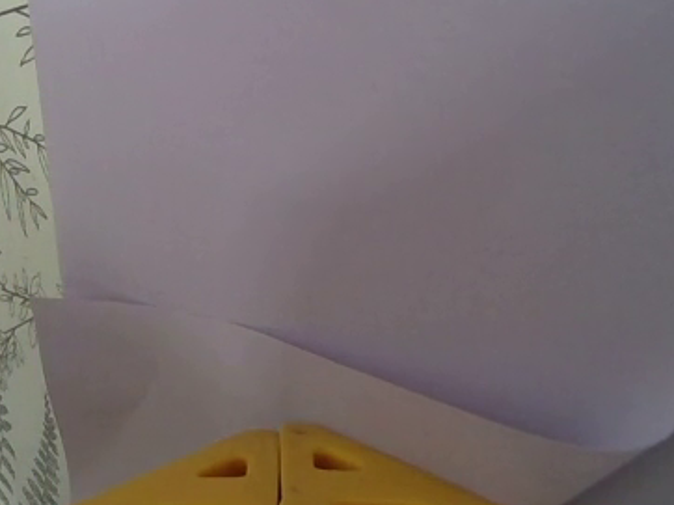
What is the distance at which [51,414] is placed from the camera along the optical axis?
14.1cm

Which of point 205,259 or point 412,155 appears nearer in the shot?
point 412,155

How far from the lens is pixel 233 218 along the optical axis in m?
0.096

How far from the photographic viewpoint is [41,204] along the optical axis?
128 millimetres

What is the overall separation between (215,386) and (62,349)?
0.040 meters

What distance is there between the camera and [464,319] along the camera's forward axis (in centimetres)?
7.6

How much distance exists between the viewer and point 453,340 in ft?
0.255

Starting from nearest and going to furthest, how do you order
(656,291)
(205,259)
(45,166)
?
(656,291) < (205,259) < (45,166)

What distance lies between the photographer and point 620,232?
0.064 meters

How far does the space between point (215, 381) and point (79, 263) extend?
3.7cm

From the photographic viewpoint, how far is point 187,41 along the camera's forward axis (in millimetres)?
94

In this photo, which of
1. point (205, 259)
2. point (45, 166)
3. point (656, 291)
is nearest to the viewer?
point (656, 291)

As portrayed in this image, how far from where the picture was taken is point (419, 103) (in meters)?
0.074

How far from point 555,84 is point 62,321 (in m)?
0.096

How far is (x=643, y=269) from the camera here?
6.4 cm

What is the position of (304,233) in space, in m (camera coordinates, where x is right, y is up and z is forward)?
(-0.004, 0.002, 0.088)

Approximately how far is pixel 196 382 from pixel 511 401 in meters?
0.050

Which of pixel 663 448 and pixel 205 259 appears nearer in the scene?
pixel 663 448

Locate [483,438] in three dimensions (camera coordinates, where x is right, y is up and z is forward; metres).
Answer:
(0.015, -0.019, 0.077)

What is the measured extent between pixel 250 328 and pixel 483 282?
3.6 cm

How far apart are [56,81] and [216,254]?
0.147ft

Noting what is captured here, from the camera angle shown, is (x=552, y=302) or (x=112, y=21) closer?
(x=552, y=302)

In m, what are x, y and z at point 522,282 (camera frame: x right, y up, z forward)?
(0.017, -0.003, 0.071)
